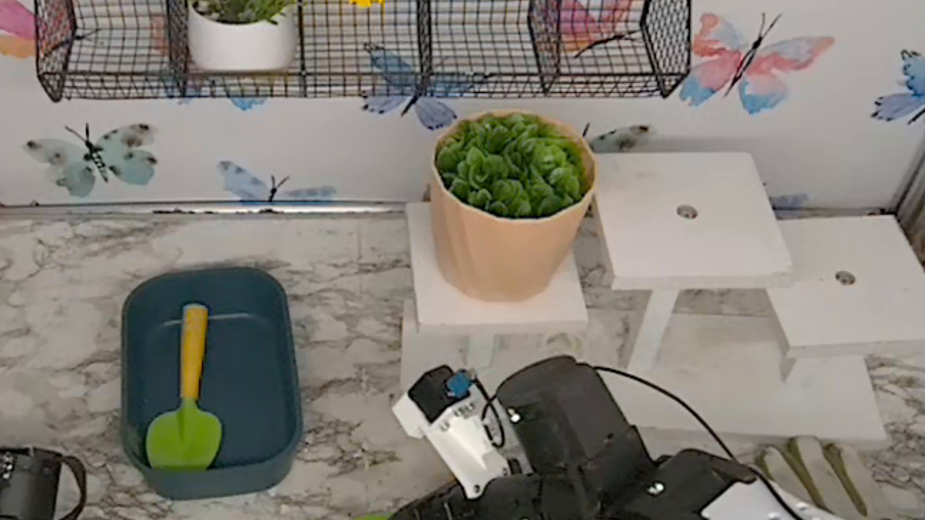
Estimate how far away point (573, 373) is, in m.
0.677
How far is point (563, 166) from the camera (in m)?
0.881
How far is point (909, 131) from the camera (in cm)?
117.5
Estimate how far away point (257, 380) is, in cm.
107.8
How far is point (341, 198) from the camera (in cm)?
127.7
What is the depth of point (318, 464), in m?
1.028
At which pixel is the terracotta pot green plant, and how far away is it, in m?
(510, 189), 0.856 m
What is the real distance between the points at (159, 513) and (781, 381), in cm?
61.9
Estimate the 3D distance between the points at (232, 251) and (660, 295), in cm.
47.2
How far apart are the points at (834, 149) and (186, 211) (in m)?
0.738
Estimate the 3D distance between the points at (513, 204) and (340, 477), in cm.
32.0
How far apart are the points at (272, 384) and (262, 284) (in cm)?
10.3
